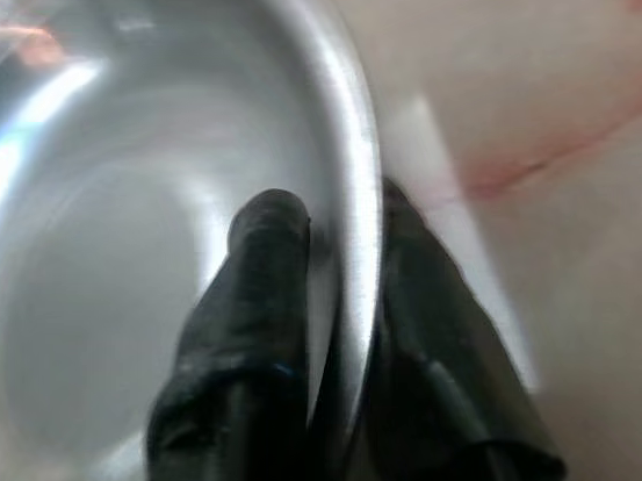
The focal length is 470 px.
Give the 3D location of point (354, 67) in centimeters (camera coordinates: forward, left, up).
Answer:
(8.2, -0.6, 3.0)

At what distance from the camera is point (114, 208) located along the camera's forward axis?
13.8 cm

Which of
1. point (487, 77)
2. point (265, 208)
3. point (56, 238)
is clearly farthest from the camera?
point (56, 238)

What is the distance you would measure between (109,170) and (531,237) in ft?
0.40

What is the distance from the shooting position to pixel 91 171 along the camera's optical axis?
0.492 feet

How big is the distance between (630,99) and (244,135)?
0.270 feet

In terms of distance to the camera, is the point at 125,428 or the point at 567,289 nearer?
the point at 567,289

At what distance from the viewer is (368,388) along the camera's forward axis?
62 mm

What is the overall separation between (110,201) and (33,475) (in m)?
0.08

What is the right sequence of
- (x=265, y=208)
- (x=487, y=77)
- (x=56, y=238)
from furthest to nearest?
(x=56, y=238), (x=487, y=77), (x=265, y=208)

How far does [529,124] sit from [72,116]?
142mm

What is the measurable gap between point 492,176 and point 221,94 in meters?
0.07

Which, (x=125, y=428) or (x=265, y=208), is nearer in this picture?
(x=265, y=208)

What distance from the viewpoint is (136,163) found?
14.0 cm

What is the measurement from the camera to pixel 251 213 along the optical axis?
77 millimetres

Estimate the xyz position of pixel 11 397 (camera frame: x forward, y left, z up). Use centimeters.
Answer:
(13.1, 9.0, -4.5)

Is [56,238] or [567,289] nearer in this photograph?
[567,289]

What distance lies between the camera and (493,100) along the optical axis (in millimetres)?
97

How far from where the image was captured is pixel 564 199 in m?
0.09

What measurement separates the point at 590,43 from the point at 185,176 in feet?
0.32

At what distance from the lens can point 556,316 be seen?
81mm

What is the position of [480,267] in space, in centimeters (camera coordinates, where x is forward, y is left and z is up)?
(8.9, -3.0, -0.5)

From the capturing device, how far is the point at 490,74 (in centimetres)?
9.9
